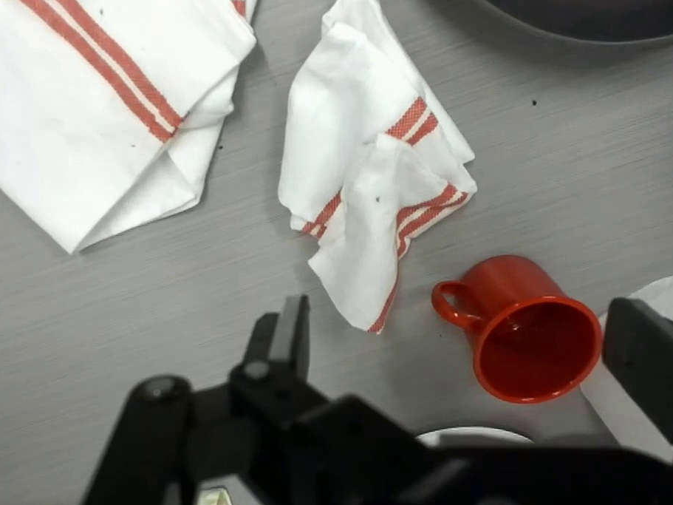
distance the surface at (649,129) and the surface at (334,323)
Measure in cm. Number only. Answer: 27.9
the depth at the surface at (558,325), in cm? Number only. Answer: 40.6
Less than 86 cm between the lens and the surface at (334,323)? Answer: yes
